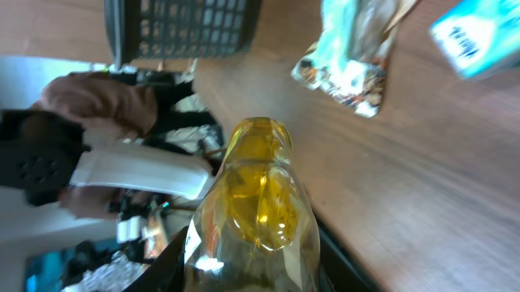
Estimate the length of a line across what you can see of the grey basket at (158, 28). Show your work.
Physical size: about 29.1 cm
Edges: (106, 33), (253, 33)
Apparent size = 253 - 106 = 147 px
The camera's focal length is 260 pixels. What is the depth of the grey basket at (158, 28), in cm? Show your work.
Distance = focal length * physical size / apparent size = 260 * 29.1 / 147 = 51.5 cm
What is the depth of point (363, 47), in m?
0.323
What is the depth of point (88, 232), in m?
3.460
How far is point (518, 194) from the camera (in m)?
0.241
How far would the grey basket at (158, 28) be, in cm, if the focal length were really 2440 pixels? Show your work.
Distance = focal length * physical size / apparent size = 2440 * 29.1 / 147 = 483.0 cm
